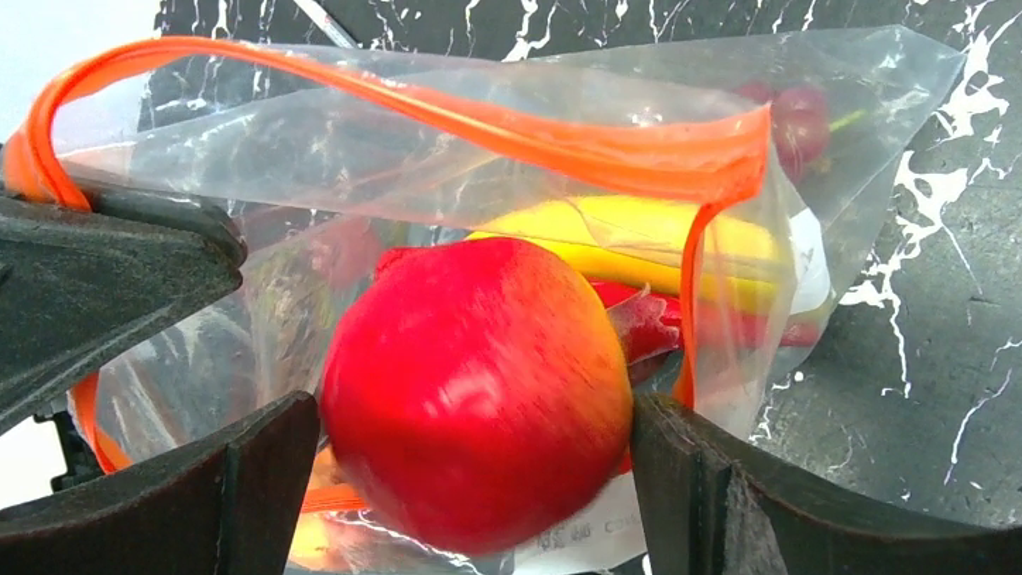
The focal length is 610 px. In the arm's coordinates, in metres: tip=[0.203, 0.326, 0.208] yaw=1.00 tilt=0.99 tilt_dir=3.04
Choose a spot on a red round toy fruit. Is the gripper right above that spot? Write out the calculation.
Red round toy fruit: at (477, 399)
Going straight down, the gripper lands at: (472, 404)
Gap right in the image: about 0.019 m
Gap up in the image: about 0.006 m
Image right, in the arm's axes = (cos(yaw), sin(yaw)) = (cos(1.00), sin(1.00)) = (0.540, 0.841)
Image up, in the arm's axes = (-sin(yaw), cos(yaw)) = (-0.841, 0.540)
Move = gap right * image right + gap up * image up = 0.019 * (0.540, 0.841) + 0.006 * (-0.841, 0.540) = (0.005, 0.019) m
New position = tip + move = (0.203, 0.326) + (0.005, 0.019) = (0.208, 0.345) m
Distance to move = sqrt(0.005^2 + 0.019^2) = 0.01965 m
Lined up (within 0.02 m)? 0.01965 < 0.02, so yes
